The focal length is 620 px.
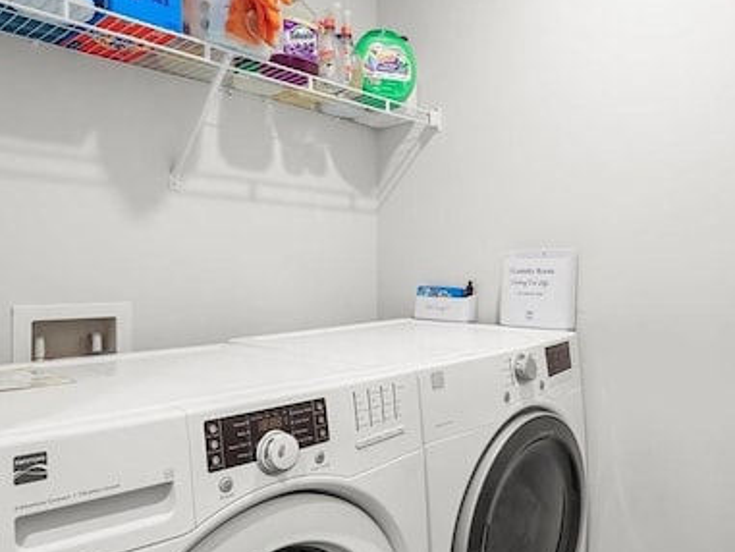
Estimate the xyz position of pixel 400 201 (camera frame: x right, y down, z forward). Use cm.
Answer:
(13, -27, 220)

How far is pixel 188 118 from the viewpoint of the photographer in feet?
5.83

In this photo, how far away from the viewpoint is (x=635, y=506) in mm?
1605

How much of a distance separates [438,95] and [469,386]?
1179mm

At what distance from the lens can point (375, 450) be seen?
42.0 inches

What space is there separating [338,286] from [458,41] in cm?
92

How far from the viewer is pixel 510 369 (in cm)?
138

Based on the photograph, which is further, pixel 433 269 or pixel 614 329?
pixel 433 269

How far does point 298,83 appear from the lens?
1663 mm

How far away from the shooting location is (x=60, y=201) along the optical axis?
5.15ft

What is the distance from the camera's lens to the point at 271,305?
1962mm

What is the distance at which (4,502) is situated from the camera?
732mm

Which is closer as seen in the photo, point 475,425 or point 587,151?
point 475,425

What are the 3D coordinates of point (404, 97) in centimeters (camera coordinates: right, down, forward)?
(12, -56, 191)

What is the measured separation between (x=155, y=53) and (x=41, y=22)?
224mm

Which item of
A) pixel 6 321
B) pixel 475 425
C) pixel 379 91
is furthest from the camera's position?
pixel 379 91

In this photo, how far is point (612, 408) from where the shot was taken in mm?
1644

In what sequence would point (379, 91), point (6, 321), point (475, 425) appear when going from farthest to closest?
point (379, 91)
point (6, 321)
point (475, 425)

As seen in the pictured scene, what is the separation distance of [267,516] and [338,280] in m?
1.28

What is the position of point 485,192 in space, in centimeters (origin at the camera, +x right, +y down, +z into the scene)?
(38, -27, 194)

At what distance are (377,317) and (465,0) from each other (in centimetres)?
114

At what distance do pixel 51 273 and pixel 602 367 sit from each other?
1.41 meters
